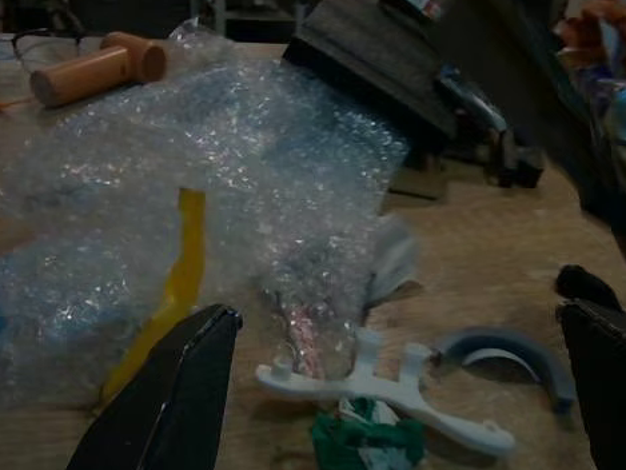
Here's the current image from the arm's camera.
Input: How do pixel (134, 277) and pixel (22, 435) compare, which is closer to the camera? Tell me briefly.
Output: Between pixel (134, 277) and pixel (22, 435), the one closer to the camera is pixel (22, 435).
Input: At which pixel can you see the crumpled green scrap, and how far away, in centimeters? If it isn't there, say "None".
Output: (363, 453), 19.4 centimeters
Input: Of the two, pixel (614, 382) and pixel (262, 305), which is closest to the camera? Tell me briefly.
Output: Between pixel (614, 382) and pixel (262, 305), the lens is nearest to pixel (614, 382).
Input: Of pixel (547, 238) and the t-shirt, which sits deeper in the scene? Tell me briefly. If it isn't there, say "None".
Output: None
